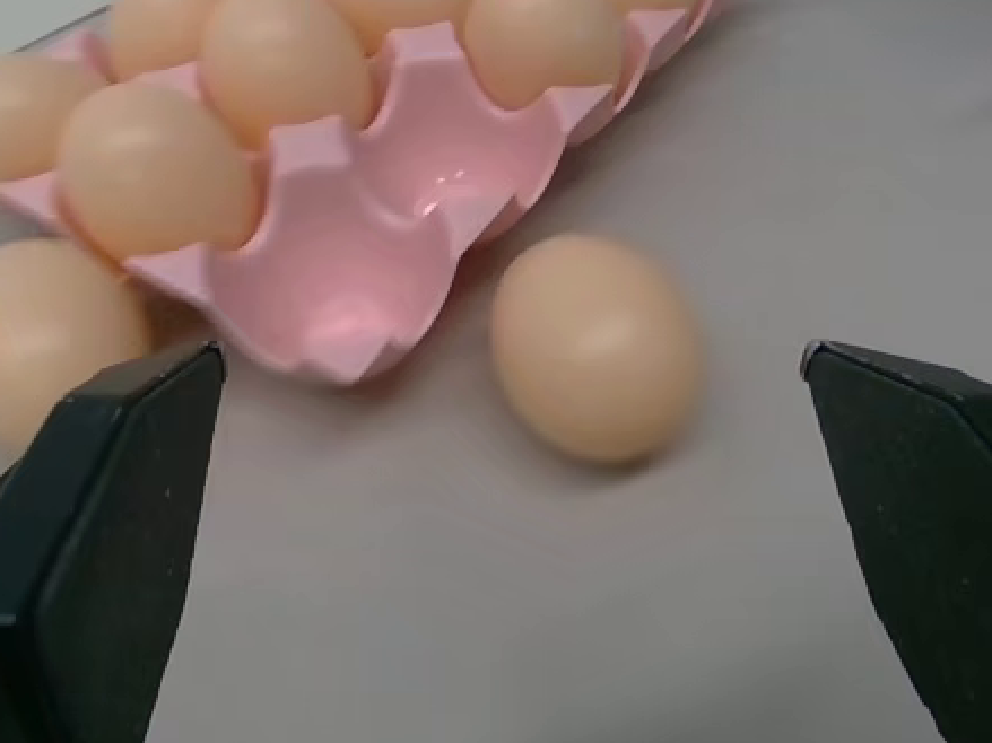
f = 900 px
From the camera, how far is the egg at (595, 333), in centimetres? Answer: 15.9 centimetres
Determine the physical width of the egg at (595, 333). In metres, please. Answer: 0.038 metres
